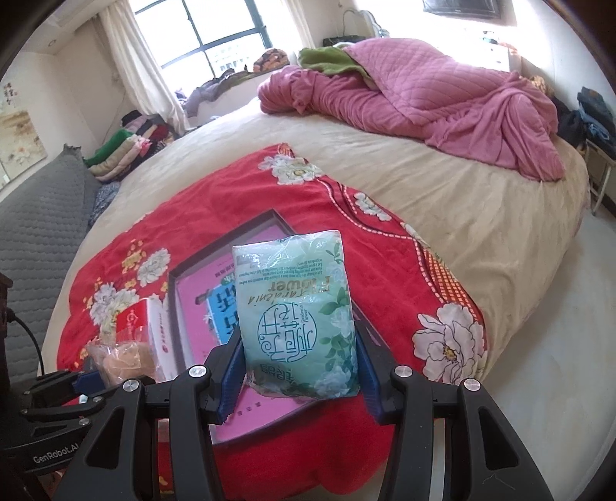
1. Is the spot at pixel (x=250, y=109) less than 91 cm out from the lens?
no
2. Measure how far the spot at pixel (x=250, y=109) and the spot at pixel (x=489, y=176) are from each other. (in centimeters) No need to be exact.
144
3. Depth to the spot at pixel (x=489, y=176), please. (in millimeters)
355
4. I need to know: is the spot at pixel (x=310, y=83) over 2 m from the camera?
no
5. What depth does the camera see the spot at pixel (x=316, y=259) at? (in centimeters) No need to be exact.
10
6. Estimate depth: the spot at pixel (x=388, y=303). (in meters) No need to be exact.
0.25
